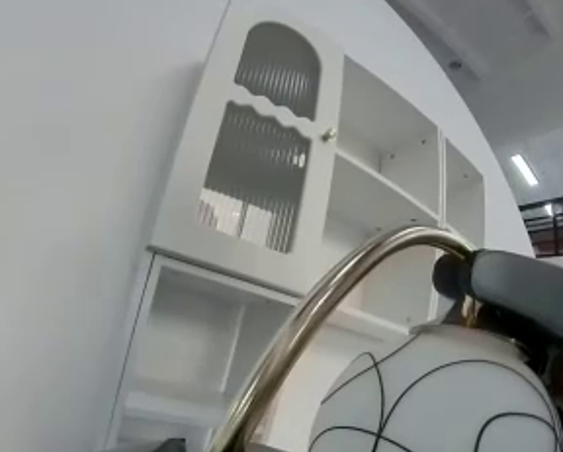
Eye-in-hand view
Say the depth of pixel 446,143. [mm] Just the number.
988
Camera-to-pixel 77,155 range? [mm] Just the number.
608
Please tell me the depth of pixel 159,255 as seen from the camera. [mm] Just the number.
426
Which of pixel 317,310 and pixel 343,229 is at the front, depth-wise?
pixel 317,310
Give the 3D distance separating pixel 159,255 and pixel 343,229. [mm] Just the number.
654
